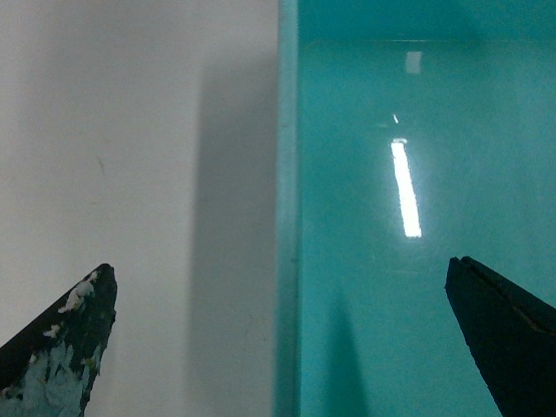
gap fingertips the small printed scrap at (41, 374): 5.5 cm
